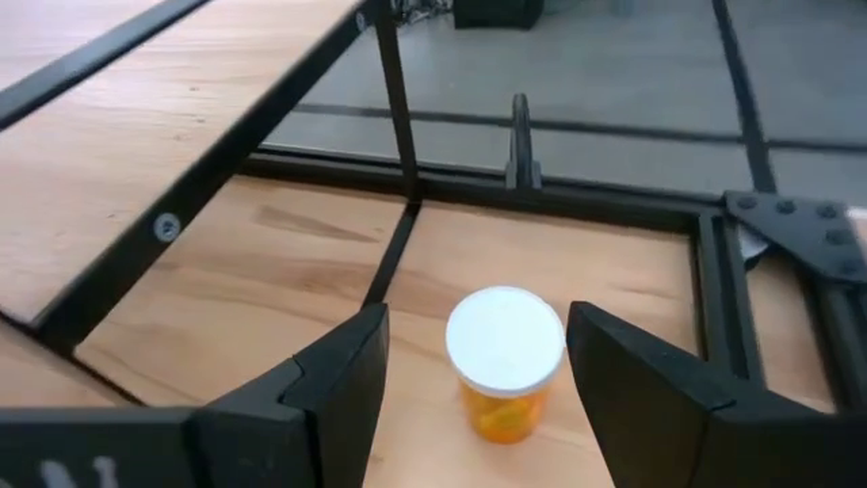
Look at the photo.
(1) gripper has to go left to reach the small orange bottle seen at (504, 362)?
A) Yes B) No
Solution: B
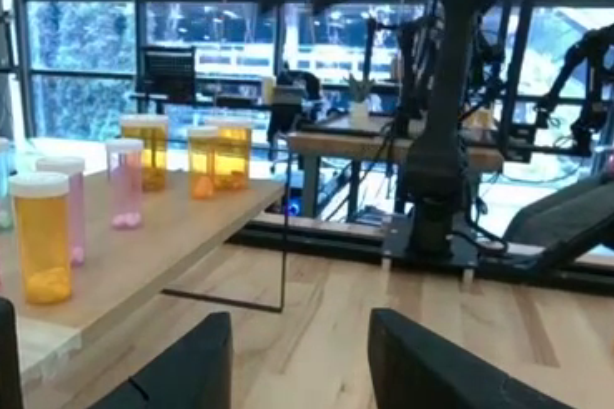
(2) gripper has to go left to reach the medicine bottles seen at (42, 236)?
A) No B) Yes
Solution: B
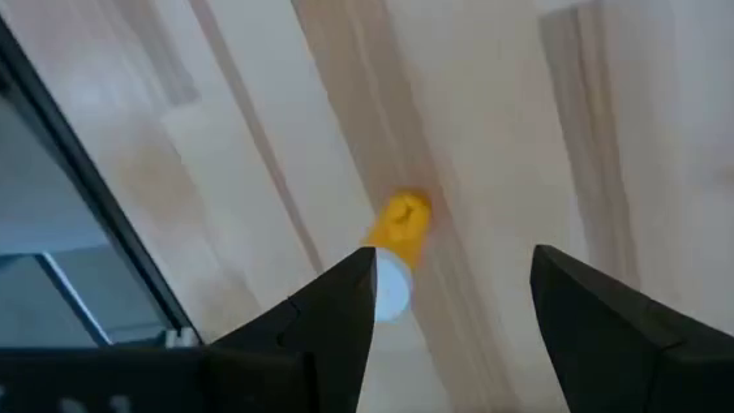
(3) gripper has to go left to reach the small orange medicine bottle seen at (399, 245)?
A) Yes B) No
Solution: A
